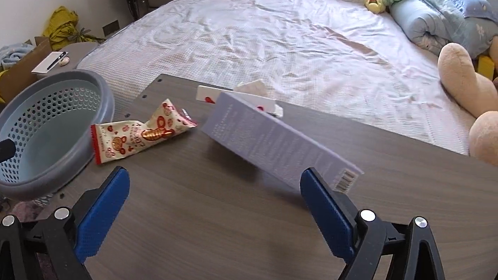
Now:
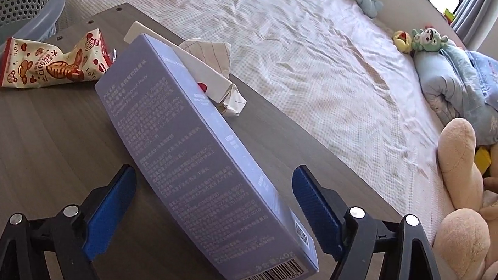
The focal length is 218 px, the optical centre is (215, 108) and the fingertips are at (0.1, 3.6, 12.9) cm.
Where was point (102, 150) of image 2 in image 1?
[210, 171]
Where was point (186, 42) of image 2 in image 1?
[237, 87]
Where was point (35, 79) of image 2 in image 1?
[132, 148]
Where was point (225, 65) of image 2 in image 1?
[264, 91]
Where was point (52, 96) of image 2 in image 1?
[152, 154]
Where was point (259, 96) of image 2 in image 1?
[286, 104]
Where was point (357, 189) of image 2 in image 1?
[385, 137]
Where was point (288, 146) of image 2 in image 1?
[319, 126]
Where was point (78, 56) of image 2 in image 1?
[160, 121]
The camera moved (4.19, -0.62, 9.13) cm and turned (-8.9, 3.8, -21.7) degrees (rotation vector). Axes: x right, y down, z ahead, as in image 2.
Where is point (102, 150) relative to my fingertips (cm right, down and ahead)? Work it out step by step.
In image 1: (210, 171)
Lens distortion: too large to triangulate
Estimated depth ≈ 13.5 cm
Right of the camera ≈ -7.9 cm
Down from the camera ≈ 2.9 cm
Offset = (right, down, depth) - fingertips = (-7.9, 2.9, 13.5) - (0.1, 3.6, 12.9) = (-8.0, -0.7, 0.6) cm
Would the fingertips close on that exact spot? no
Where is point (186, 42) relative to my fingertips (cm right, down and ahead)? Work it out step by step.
In image 1: (237, 87)
Lens distortion: small
With the camera's turn undone = (237, 87) rotated by (8.9, -3.8, 21.7) degrees = (236, 60)
Disparity in x = 236 - 186 = 50 px
Pixels from centre = 236 - 215 = 21 px
Depth = (focal length * move right - pixels from centre * move ahead) / disparity = (218 * 4.19 - 21 * 9.13) / 50 = (913.42 - 191.73) / 50 = 721.69 / 50 = 14.4 cm
Right of the camera ≈ -2.0 cm
Down from the camera ≈ -4.5 cm
Offset = (right, down, depth) - fingertips = (-2.0, -4.5, 14.4) - (0.1, 3.6, 12.9) = (-2.1, -8.1, 1.5) cm
Would the fingertips close on that exact spot? no
